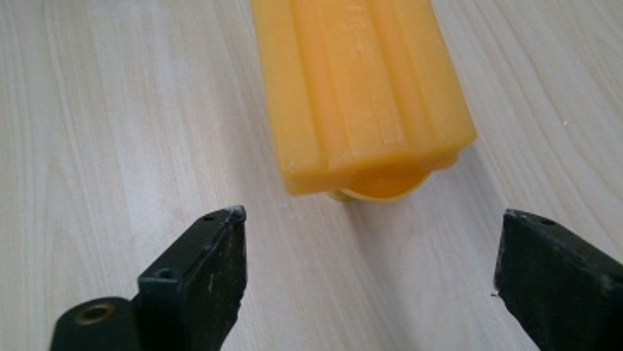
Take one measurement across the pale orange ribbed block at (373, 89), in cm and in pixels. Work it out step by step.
True size: about 7.0 cm
Edge pixels: (269, 106), (455, 77)
Size in the image = sqrt((455 - 269)^2 + (106 - 77)^2) = 188 px
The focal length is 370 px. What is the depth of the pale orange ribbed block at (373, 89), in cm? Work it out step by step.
Distance from the camera = focal length * true size / size in the image = 370 * 7.0 / 188 = 13.8 cm
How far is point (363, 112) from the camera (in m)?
0.133
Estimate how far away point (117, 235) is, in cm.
20.8
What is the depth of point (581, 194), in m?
0.215
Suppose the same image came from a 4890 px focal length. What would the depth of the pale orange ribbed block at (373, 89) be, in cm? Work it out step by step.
Distance from the camera = focal length * true size / size in the image = 4890 * 7.0 / 188 = 182.1 cm
